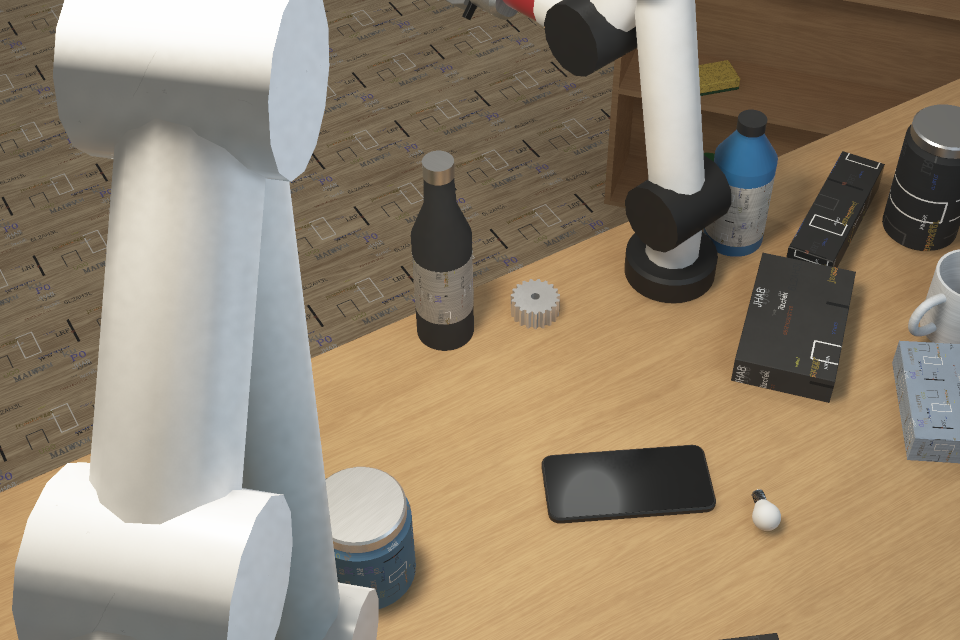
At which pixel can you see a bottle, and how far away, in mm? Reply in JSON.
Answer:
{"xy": [442, 260], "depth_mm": 1318}

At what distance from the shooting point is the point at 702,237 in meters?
1.48

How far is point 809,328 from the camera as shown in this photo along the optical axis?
138.3cm

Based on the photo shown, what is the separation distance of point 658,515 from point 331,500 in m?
0.31

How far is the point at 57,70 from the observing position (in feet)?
2.03

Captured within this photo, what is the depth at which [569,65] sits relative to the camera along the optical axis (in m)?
1.33

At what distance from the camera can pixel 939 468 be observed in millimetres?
1303

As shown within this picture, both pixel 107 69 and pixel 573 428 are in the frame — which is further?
pixel 573 428

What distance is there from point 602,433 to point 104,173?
1964mm

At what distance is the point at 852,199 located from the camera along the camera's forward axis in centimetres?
150.9

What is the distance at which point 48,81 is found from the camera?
10.604 feet

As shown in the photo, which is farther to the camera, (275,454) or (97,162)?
(97,162)

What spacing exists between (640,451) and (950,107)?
509 mm

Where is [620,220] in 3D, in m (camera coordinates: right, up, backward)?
(0.297, 0.210, -2.879)

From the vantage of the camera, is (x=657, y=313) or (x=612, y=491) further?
(x=657, y=313)

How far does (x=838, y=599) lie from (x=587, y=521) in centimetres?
23.3

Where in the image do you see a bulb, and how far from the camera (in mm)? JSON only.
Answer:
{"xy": [764, 512], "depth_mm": 1241}

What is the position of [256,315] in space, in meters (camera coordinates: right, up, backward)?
(-0.119, 0.002, -0.725)

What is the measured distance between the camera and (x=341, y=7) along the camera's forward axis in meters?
3.43
